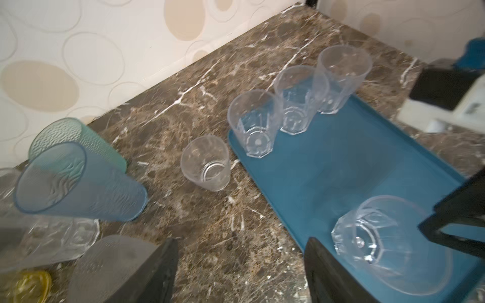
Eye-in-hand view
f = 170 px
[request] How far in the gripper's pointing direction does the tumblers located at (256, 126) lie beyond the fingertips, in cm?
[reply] 26.7 cm
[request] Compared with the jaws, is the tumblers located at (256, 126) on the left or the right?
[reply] Right
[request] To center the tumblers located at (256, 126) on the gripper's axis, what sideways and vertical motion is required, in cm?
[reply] Right 3.1 cm, then down 2.7 cm
